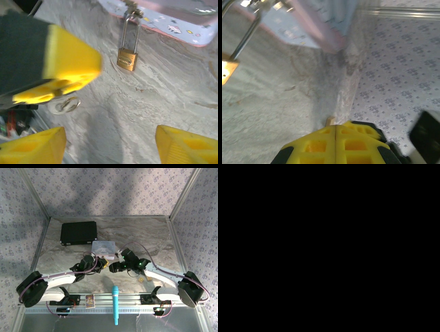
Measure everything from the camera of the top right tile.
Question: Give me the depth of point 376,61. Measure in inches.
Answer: ~26.9in

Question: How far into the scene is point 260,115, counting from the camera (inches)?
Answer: ~6.8in

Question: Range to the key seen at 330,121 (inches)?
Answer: ~15.1in

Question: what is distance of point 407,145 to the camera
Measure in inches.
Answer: ~22.0in

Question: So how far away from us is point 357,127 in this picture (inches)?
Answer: ~5.7in

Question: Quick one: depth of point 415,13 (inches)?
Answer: ~25.8in

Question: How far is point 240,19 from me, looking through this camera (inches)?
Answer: ~4.8in

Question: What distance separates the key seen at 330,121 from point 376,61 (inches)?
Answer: ~17.2in

